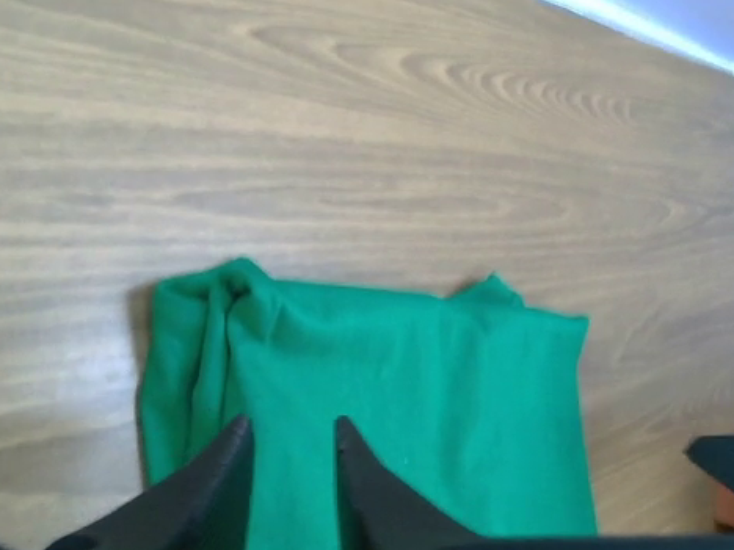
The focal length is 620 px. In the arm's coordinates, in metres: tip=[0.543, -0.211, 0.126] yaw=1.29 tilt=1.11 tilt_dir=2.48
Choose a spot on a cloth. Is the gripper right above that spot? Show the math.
Cloth: at (457, 387)
Going straight down, the gripper lands at: (145, 426)
Gap right in the picture ≈ 0.163 m
Gap up in the picture ≈ 0.018 m
Picture right, in the arm's axes = (cos(yaw), sin(yaw)) = (cos(1.29), sin(1.29)) = (0.277, 0.961)
Picture up, in the arm's axes = (-sin(yaw), cos(yaw)) = (-0.961, 0.277)
Move = gap right × picture right + gap up × picture up = 0.163 × (0.277, 0.961) + 0.018 × (-0.961, 0.277) = (0.028, 0.162) m
Target = tip + move = (0.543, -0.211) + (0.028, 0.162) = (0.571, -0.049) m
Length of the move = √(0.028² + 0.162²) = 0.164 m
Lined up (within 0.02 m)? 0.164 ≥ 0.02, so no
